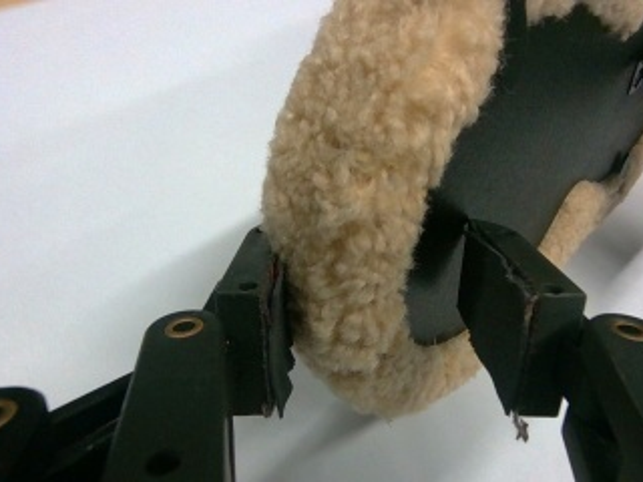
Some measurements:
Prompt: Please tell me the depth of the fleece at column 364, row 171 as seen from the camera. Measure in m. Reply in plain English.
Response: 0.078 m from the camera.

Prompt: Estimate how far from the lens point column 145, row 368 is. Measure in m. Reply in plain English.
Response: About 0.064 m.

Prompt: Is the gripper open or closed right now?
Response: Partly closed, around an item

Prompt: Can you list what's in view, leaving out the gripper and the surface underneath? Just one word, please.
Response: Fleece

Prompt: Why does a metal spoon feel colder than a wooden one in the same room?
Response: Metal conducts heat away from your hand faster than wood does.

Prompt: Note to self: check how much farther point column 493, row 462 is from the camera than point column 571, row 302. Measure in m. Reply in plain English.
Response: Around 0.064 m deeper.

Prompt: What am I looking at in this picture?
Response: A black two-fingered gripper is holding a fuzzy tan item with a smooth black panel over a white surface.

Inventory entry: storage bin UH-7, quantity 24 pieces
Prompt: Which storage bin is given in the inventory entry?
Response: UH-7

